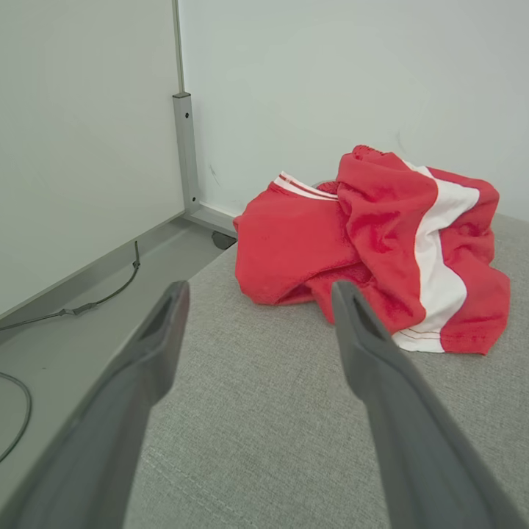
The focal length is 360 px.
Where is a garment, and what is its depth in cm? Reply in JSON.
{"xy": [375, 242], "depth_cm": 28.9}
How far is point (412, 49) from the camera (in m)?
0.57
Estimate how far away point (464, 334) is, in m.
0.27
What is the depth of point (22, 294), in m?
0.67
